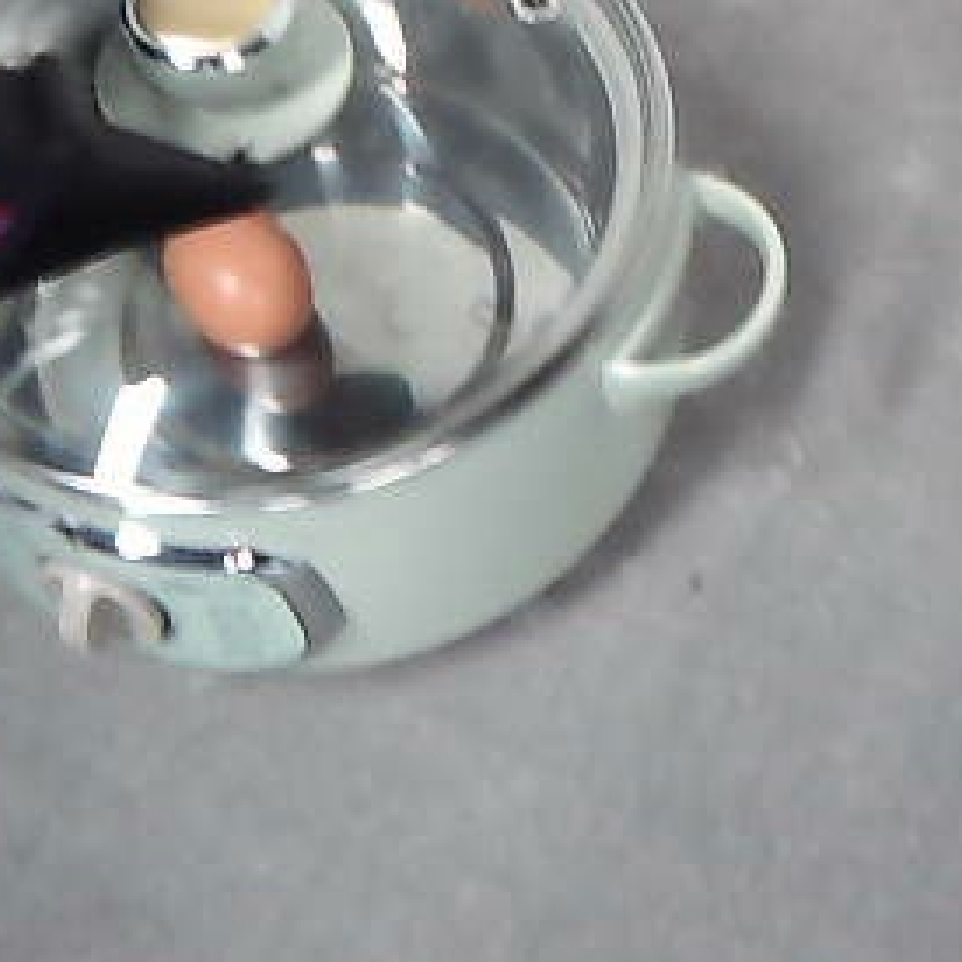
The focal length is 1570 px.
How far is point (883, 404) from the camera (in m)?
0.547
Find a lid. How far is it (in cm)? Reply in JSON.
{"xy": [442, 78], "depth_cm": 51.7}
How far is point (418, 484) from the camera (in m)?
0.401
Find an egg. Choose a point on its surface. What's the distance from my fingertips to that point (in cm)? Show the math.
Where the fingertips would meet: pixel (481, 603), depth ≈ 13.4 cm
Egg: pixel (239, 285), depth ≈ 45.8 cm
Ahead = object depth − fingertip depth = 45.8 − 13.4 = 32.4 cm
Right of the fingertips ≈ -7.1 cm
Down from the fingertips ≈ -3.0 cm
Distance = √(ahead² + right² + down²) = √(32.4² + (-7.1)² + (-3.0)²) = 33.3 cm
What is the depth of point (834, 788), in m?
0.479
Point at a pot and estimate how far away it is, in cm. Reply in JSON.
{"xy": [341, 498], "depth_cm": 39.5}
